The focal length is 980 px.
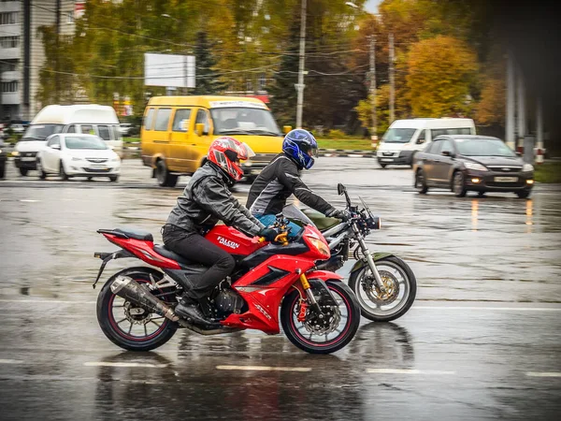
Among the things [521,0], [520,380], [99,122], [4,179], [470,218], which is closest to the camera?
[521,0]

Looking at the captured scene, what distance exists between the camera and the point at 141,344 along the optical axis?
734 centimetres

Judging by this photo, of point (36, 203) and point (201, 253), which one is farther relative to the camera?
point (36, 203)

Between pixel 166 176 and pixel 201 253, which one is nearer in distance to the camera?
pixel 201 253

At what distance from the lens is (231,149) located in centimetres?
720

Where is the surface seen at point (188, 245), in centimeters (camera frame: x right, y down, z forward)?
(-68, 26, 722)

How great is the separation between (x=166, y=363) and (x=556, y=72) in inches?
225

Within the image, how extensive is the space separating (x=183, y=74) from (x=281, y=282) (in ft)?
215

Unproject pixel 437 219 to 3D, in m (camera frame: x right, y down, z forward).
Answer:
(3.19, 0.18, 19.98)

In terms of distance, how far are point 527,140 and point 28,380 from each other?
5.04m

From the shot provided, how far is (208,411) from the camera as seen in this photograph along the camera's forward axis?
17.6 feet

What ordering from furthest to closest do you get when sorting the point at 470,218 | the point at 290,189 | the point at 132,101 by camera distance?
the point at 132,101 > the point at 470,218 > the point at 290,189

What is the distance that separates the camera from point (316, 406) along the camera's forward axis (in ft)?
18.0

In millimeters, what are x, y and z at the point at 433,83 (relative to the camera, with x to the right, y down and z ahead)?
(2588, -2145, 16594)

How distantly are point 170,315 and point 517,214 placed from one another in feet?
50.8

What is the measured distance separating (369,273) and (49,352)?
304 centimetres

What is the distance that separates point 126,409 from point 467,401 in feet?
6.33

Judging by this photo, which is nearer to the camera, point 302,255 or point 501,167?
point 302,255

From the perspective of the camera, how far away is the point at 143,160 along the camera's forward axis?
105ft

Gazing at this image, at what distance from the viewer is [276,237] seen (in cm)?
706

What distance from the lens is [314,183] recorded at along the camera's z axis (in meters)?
31.6

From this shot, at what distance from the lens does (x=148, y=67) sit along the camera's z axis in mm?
73750

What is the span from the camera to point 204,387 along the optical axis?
19.8 ft
